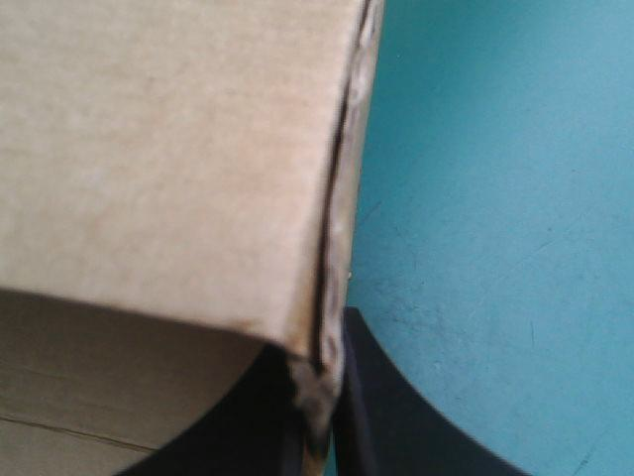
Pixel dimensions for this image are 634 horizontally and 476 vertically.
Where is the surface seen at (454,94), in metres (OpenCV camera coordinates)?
(0.083, -0.073, 0.296)

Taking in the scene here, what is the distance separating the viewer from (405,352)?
9.10 inches

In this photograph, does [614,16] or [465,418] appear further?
[614,16]

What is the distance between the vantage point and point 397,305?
9.52 inches

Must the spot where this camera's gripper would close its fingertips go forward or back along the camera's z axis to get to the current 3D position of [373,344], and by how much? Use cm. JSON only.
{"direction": "back", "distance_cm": 2.5}

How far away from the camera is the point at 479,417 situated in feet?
0.704

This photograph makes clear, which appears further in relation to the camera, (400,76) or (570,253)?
(400,76)

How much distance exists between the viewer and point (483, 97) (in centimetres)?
29.2

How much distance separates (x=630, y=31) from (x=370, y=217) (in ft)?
0.660

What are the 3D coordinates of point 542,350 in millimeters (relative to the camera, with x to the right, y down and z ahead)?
(103, 61, 224)

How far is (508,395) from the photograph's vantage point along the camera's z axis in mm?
217

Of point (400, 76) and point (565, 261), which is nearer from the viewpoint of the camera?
point (565, 261)

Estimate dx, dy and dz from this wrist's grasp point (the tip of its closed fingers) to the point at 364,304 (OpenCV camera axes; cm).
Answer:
(2.3, 1.3, 12.2)

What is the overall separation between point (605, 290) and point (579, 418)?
61 mm

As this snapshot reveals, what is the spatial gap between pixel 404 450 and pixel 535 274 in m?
0.200

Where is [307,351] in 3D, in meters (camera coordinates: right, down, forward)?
(-0.001, 0.025, 0.088)

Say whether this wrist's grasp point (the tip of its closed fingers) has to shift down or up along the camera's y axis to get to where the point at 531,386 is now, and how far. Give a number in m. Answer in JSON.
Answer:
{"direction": "down", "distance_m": 0.043}

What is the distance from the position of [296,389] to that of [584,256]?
0.679 ft

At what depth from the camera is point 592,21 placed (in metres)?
0.309

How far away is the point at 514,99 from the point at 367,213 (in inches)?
4.45

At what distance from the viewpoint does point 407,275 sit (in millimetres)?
248

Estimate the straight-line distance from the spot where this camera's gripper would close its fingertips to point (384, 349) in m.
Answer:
0.119

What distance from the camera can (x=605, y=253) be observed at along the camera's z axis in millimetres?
241

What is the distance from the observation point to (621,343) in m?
0.221

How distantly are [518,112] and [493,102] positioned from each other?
0.050 feet
